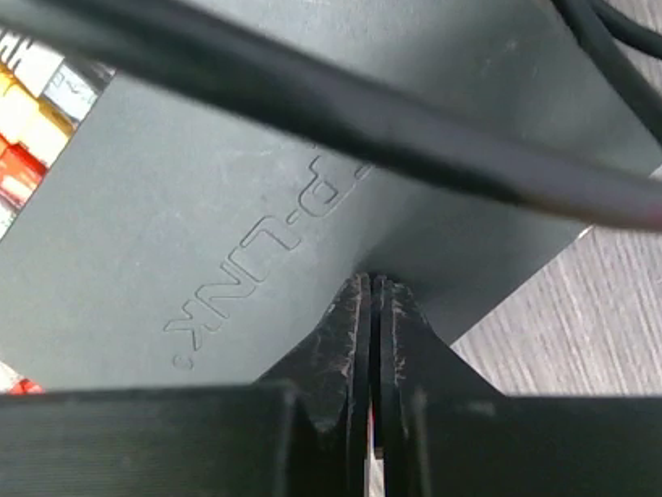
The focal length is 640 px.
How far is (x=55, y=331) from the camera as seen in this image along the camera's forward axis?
0.568 feet

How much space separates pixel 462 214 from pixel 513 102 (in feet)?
0.090

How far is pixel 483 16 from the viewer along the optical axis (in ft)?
0.404

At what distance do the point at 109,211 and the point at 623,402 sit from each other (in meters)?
0.141

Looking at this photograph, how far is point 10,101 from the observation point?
0.515ft

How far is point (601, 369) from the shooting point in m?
0.186

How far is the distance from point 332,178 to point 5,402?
111mm

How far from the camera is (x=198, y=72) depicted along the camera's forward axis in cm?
4.0

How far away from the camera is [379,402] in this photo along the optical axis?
0.293ft

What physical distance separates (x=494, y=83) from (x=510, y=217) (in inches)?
1.21

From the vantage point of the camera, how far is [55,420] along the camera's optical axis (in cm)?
3.6

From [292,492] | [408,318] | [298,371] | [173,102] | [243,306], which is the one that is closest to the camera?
[292,492]

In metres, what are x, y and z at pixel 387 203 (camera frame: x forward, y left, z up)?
(0.144, -0.013, 0.010)

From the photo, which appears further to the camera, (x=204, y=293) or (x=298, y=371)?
(x=204, y=293)

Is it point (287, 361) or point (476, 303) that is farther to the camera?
point (476, 303)

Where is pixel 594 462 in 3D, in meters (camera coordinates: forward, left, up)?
(0.032, -0.014, -0.011)

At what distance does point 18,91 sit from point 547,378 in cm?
16.4

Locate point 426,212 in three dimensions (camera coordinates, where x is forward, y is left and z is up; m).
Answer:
(0.143, -0.022, 0.008)

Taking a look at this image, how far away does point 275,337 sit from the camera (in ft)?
0.538

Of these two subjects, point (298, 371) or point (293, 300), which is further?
point (293, 300)

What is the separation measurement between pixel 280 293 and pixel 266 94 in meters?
0.119

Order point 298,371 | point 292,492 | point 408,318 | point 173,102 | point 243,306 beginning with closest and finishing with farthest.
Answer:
point 292,492
point 298,371
point 408,318
point 173,102
point 243,306

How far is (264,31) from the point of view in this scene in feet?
0.431
